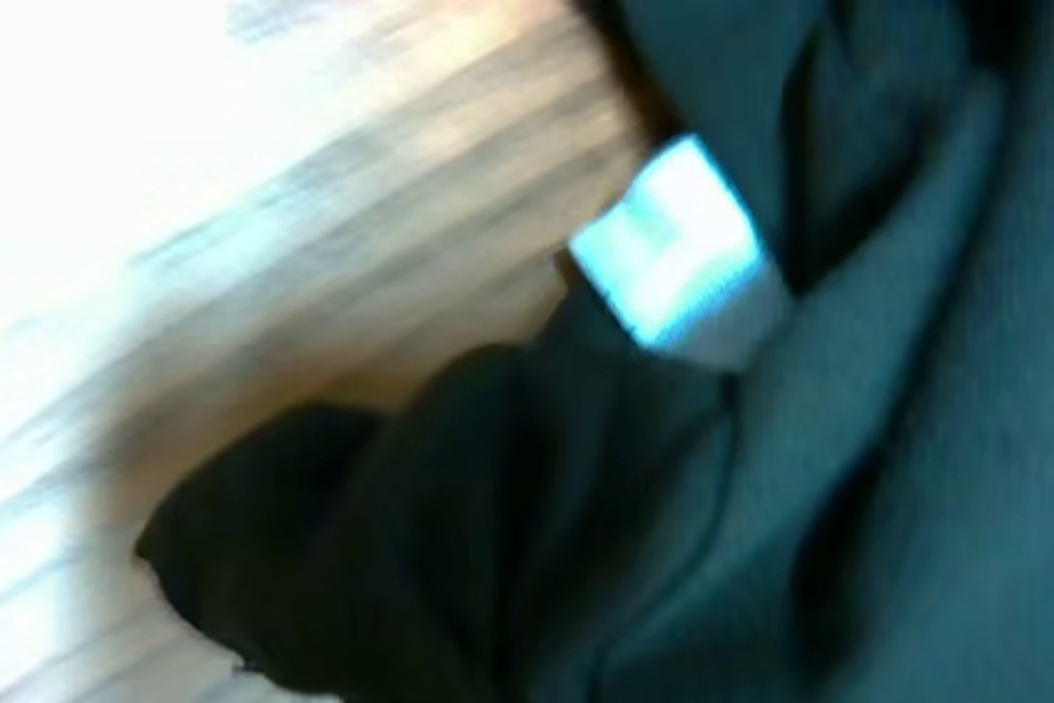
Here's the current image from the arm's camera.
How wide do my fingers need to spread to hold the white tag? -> about 1 in
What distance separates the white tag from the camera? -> about 5 in
